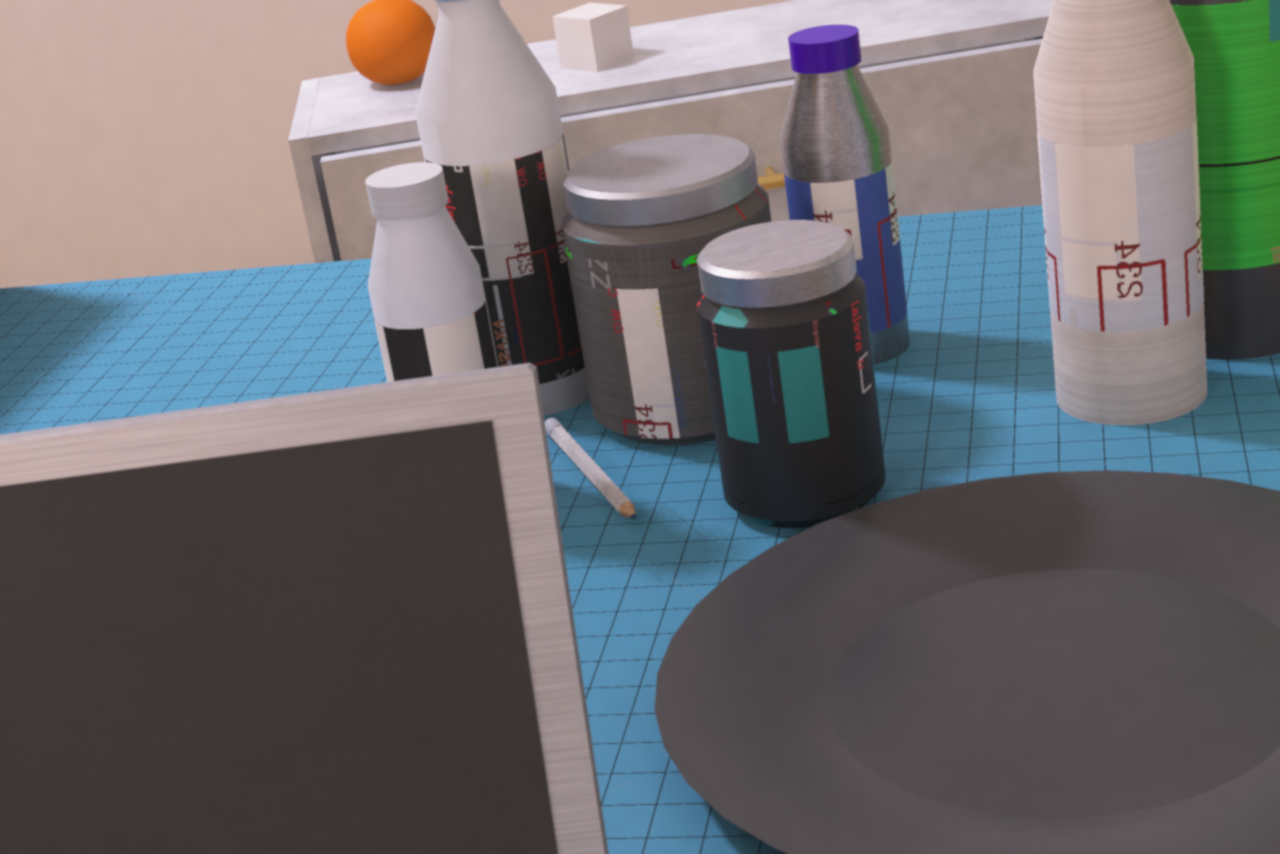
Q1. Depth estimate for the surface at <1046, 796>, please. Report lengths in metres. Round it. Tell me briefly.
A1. 0.62 m.

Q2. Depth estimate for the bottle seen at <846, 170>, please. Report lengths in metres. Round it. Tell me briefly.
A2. 0.91 m.

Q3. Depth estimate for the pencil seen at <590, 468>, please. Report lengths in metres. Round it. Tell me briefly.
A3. 0.87 m.

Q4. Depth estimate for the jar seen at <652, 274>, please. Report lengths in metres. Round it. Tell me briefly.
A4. 0.86 m.

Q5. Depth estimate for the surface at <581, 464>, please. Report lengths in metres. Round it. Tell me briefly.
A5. 0.88 m.

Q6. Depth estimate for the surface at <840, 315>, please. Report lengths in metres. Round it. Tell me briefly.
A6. 0.77 m.

